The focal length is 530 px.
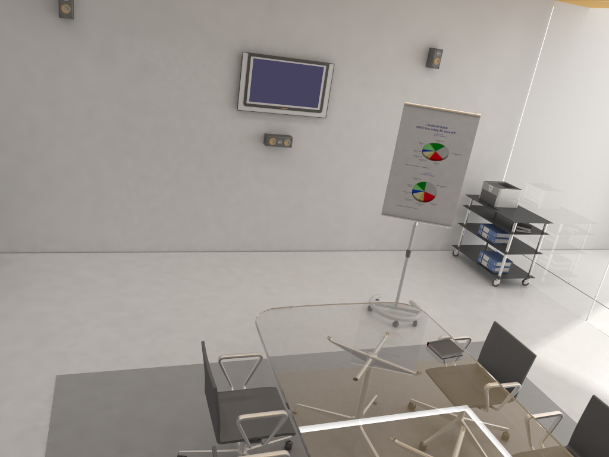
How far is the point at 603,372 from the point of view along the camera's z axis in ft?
16.1

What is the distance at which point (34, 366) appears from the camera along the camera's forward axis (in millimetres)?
3852

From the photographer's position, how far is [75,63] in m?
4.94

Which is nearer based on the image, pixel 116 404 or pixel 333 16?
pixel 116 404

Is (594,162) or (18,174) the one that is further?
(594,162)

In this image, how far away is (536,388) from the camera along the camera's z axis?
4495mm

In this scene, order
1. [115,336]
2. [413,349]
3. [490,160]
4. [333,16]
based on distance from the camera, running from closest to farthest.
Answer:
[413,349]
[115,336]
[333,16]
[490,160]

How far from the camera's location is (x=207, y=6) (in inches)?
201

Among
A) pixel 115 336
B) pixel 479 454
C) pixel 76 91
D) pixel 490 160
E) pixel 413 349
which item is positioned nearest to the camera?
pixel 479 454

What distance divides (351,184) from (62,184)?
126 inches

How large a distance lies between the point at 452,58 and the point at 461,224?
2.12m

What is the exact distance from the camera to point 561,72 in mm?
6194

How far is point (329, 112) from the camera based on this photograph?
594cm

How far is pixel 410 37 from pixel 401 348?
12.6ft

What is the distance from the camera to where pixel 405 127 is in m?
4.67

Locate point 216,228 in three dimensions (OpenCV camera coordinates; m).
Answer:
(-1.01, 0.00, 6.04)

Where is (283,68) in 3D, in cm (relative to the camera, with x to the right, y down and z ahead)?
(-22, -168, 553)

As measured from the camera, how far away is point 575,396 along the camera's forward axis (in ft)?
14.7

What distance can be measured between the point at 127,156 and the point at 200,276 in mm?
1446

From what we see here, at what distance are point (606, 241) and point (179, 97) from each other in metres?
4.73

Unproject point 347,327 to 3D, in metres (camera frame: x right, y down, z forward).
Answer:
(0.29, 0.67, 3.59)

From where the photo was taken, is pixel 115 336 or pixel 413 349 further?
pixel 115 336

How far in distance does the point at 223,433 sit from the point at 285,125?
3694 millimetres
